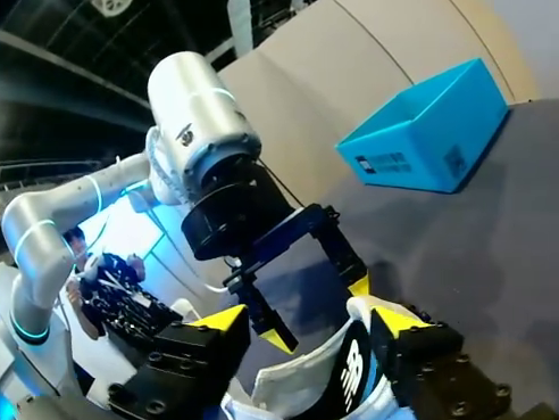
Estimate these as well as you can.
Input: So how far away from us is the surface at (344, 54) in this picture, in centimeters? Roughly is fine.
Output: The depth is 163 centimeters.
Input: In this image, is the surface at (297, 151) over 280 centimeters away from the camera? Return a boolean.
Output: false
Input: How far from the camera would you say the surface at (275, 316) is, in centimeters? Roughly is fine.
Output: Somewhere near 23 centimeters.
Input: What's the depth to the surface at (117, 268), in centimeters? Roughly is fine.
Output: Around 117 centimeters.
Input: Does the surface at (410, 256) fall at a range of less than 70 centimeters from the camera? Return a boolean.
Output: true
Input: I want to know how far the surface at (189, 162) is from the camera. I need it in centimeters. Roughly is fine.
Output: The surface at (189, 162) sits about 21 centimeters away.
